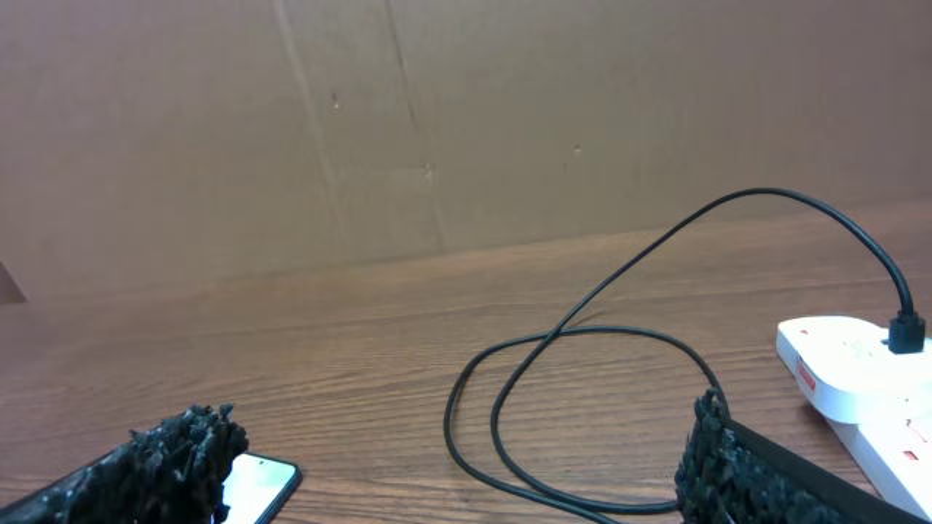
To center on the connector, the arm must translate right.
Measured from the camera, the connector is 25 centimeters away.
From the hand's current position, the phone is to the left.
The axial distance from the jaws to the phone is 16 centimeters.
